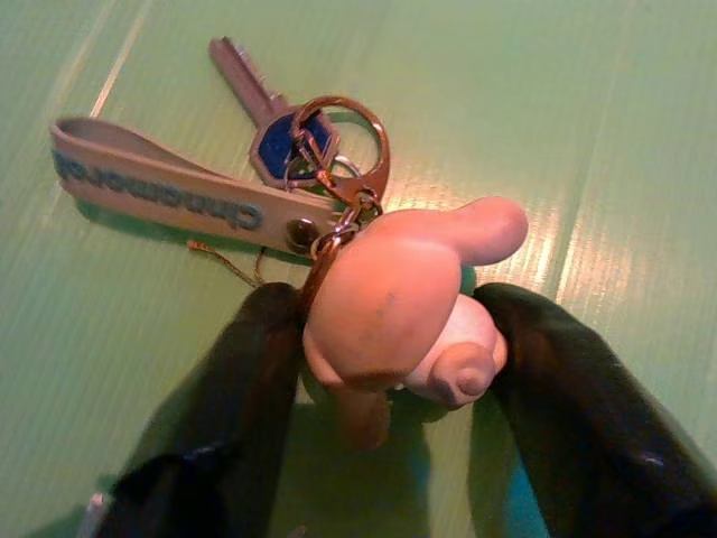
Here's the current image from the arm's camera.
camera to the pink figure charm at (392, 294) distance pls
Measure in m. ~0.078 m
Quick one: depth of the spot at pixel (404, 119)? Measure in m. ~0.127 m
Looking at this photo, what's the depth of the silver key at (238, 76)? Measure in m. ~0.124 m
